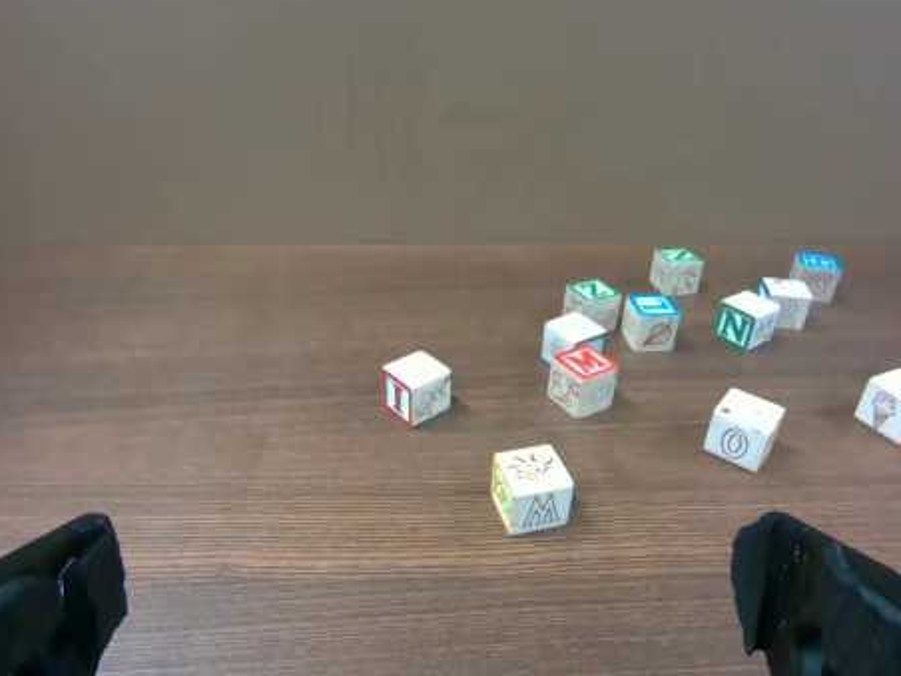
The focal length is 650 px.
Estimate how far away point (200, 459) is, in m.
0.362
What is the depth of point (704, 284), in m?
0.556
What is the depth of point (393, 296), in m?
0.530
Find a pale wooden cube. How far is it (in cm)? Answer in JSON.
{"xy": [533, 487], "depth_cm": 30.6}
